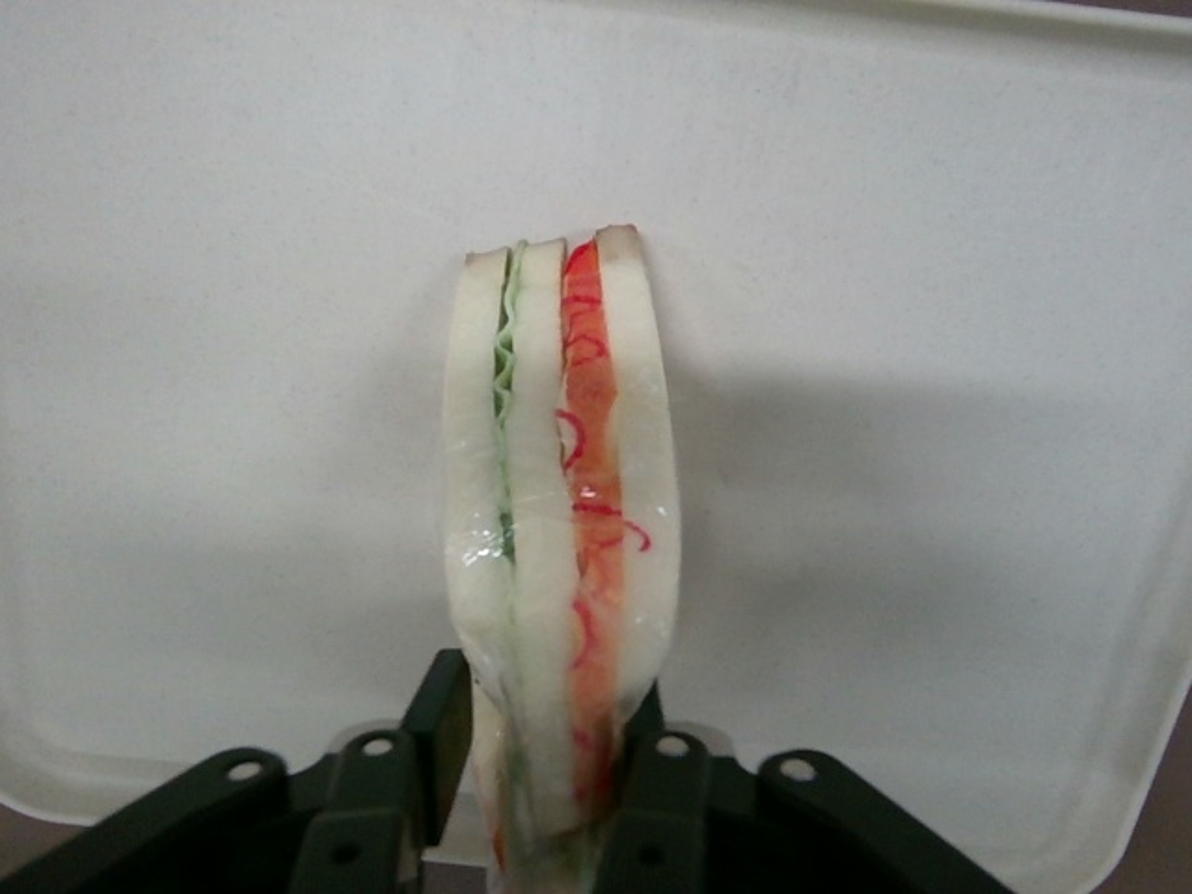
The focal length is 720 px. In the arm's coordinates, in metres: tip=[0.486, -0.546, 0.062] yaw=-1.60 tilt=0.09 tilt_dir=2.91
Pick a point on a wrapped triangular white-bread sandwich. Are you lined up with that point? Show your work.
Wrapped triangular white-bread sandwich: pixel (561, 561)
Spot straight below the gripper: (547, 688)
Offset right in the picture ≈ 0.005 m
Offset up in the picture ≈ 0.039 m
Picture right, in the arm's axes = (cos(yaw), sin(yaw)) = (cos(-1.60), sin(-1.60)) = (-0.029, -1.000)
Picture up, in the arm's axes = (-sin(yaw), cos(yaw)) = (1.000, -0.029)
Move = offset right × picture right + offset up × picture up = 0.005 × (-0.029, -1.000) + 0.039 × (1.000, -0.029) = (0.039, -0.006) m
Goal = tip + move = (0.486, -0.546) + (0.039, -0.006) = (0.525, -0.552) m
Length of the move = √(0.039² + (-0.006)²) = 0.039 m
Lined up (within 0.02 m)? 0.039 ≥ 0.02, so no
